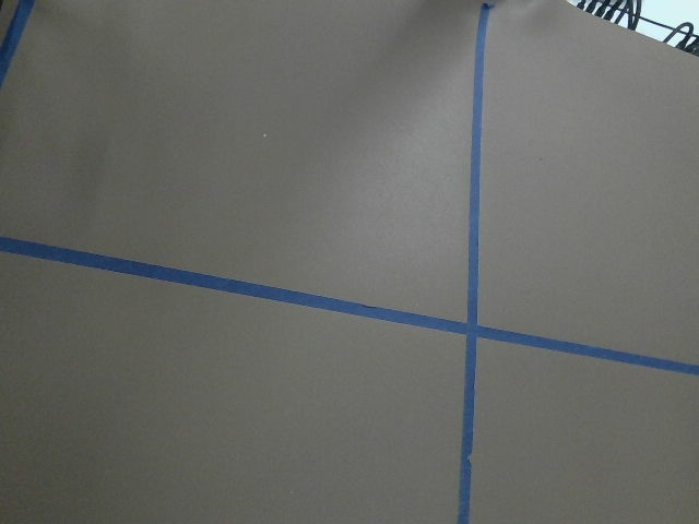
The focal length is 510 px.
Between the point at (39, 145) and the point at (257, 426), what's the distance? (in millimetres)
259 mm.
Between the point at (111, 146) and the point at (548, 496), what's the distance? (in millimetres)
446 mm.
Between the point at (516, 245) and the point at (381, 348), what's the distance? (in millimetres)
169 mm.
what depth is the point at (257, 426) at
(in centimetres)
36.4 cm.
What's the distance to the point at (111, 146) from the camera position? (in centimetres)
38.4 cm.
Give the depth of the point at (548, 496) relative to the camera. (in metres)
0.418 m.
